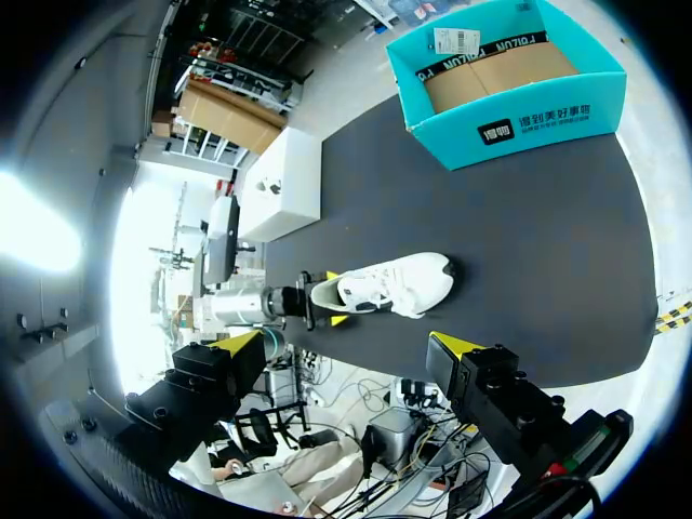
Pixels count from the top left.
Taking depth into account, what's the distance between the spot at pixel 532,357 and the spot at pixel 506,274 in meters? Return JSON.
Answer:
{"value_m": 0.150}
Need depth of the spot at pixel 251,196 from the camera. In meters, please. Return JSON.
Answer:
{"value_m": 0.888}
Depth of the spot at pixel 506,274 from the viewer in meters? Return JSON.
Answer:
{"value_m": 0.309}
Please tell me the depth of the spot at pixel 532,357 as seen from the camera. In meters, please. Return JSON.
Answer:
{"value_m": 0.250}
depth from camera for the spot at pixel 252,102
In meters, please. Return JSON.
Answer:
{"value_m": 2.647}
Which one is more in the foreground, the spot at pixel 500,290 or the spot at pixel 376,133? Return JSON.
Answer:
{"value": "spot at pixel 500,290"}
